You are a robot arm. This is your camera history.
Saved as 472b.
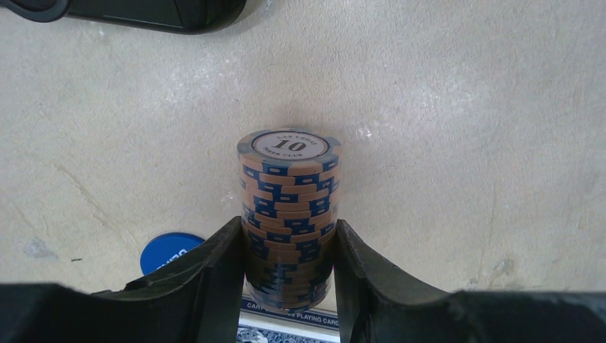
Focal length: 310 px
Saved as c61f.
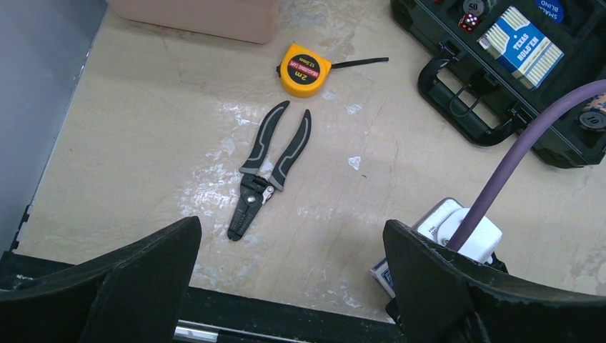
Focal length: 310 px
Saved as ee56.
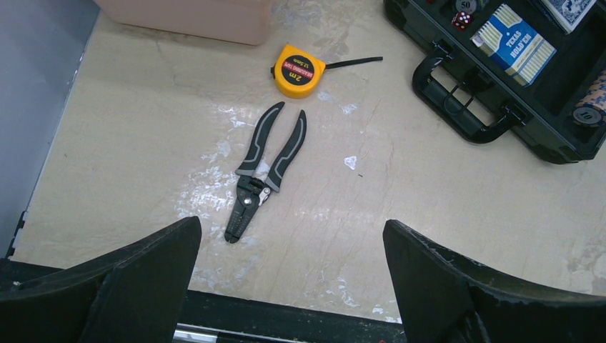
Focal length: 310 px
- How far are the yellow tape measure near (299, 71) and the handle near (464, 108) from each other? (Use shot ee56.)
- 21.5cm
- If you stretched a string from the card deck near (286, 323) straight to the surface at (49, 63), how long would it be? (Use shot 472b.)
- 18.2cm
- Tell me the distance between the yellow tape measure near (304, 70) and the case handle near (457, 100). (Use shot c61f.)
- 20.0cm
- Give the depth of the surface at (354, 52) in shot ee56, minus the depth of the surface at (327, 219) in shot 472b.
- 29.6cm
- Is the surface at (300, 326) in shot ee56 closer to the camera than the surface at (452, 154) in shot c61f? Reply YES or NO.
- YES
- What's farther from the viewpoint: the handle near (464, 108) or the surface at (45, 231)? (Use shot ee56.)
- the handle near (464, 108)
